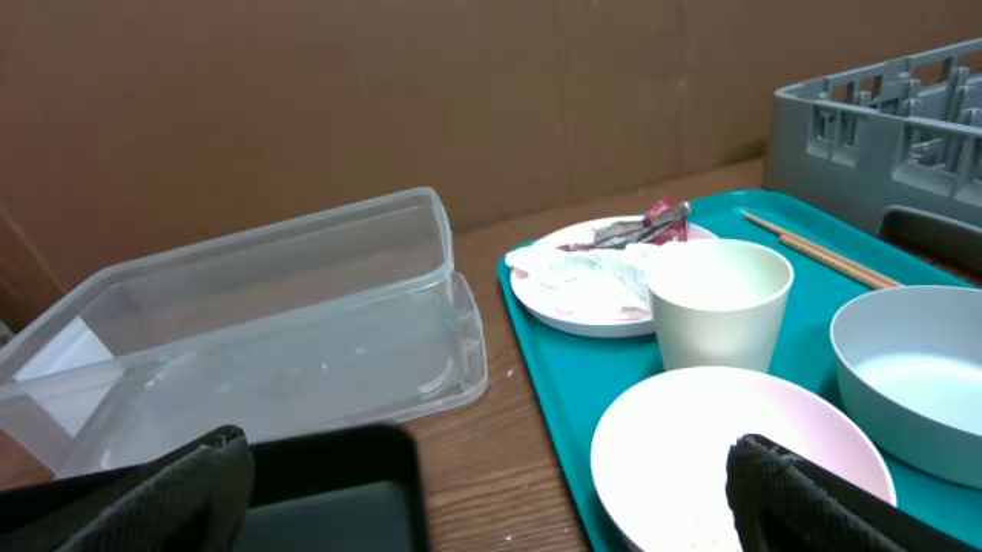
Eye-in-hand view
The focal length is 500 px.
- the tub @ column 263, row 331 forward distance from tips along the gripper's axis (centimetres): 19.3
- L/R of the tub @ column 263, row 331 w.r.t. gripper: left
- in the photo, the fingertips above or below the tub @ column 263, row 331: below
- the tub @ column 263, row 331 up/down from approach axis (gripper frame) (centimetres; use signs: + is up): -9.5
